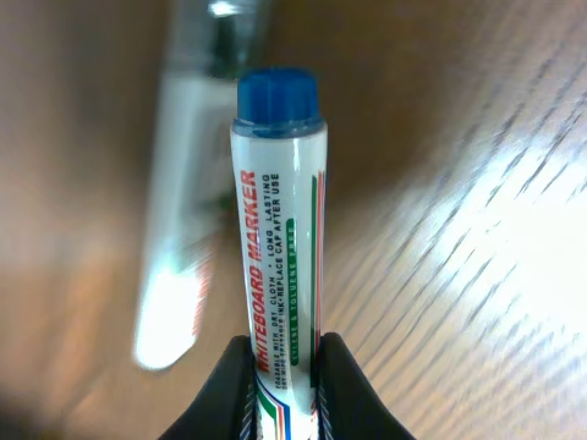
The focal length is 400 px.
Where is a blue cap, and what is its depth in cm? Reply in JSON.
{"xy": [278, 89], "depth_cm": 5.7}
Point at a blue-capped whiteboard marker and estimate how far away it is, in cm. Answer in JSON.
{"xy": [278, 132], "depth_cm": 5.8}
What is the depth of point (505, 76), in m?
0.081
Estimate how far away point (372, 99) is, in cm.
9.0
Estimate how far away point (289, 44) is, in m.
0.089
